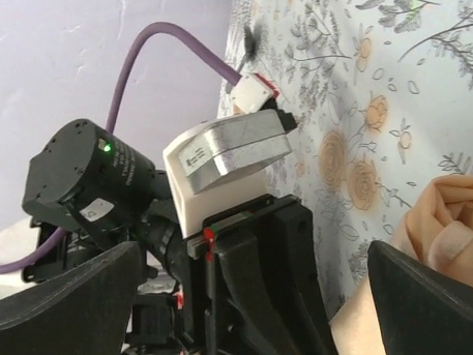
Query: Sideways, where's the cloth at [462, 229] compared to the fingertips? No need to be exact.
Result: right by 65 mm
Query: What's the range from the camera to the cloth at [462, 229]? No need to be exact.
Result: 125 mm
